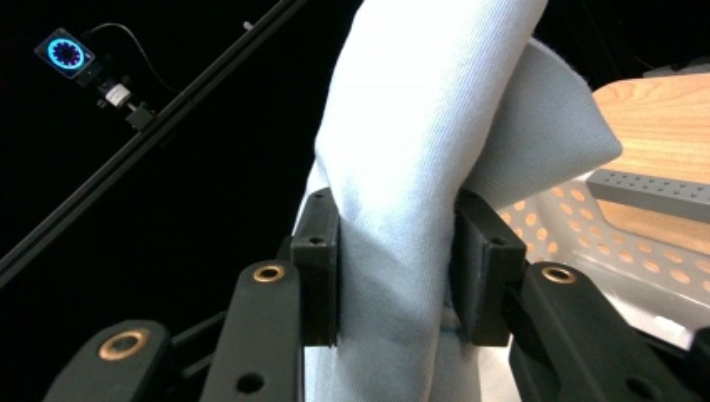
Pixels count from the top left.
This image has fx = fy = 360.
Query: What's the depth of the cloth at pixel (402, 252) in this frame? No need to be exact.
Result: Measured from the camera, the cloth at pixel (402, 252) is 78 mm away.
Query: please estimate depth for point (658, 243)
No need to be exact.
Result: The range from the camera to point (658, 243) is 188 mm.
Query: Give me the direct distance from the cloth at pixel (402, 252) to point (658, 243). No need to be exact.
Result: The vector from the cloth at pixel (402, 252) to point (658, 243) has a length of 186 mm.
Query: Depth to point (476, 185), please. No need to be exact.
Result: Along the camera's viewing axis, point (476, 185) is 105 mm out.
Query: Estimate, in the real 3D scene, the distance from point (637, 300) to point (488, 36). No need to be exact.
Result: The direct distance between point (637, 300) and point (488, 36) works out to 211 mm.
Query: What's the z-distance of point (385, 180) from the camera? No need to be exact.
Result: The camera sees point (385, 180) at a depth of 82 mm.
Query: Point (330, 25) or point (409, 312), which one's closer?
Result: Depth-wise, of point (409, 312) and point (330, 25), the nearer is point (409, 312).
